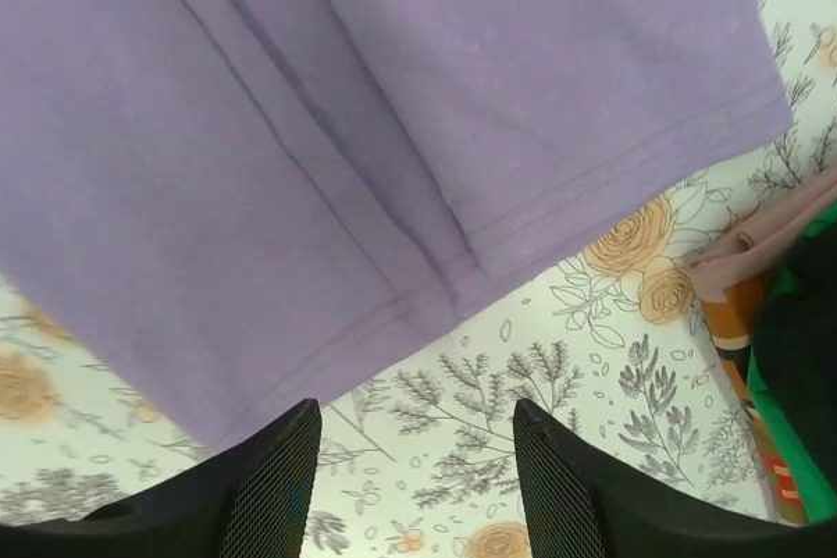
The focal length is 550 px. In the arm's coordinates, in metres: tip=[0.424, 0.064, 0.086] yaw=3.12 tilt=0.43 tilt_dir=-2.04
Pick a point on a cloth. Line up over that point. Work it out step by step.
Cloth: at (807, 361)
Going straight down, the gripper lands at: (382, 307)
Offset right in the image ≈ 0.129 m
Offset up in the image ≈ 0.000 m
Image right, in the arm's axes = (cos(yaw), sin(yaw)) = (cos(3.12), sin(3.12)) = (-1.000, 0.022)
Image up, in the arm's axes = (-sin(yaw), cos(yaw)) = (-0.022, -1.000)
Move = offset right × image right + offset up × image up = 0.129 × (-1.000, 0.022) + 0.000 × (-0.022, -1.000) = (-0.129, 0.003) m
New position = tip + move = (0.424, 0.064) + (-0.129, 0.003) = (0.295, 0.067) m
Distance to move = √((-0.129)² + 0.003²) = 0.129 m
Lined up already (within 0.02 m)? 0.129 ≥ 0.02, so no
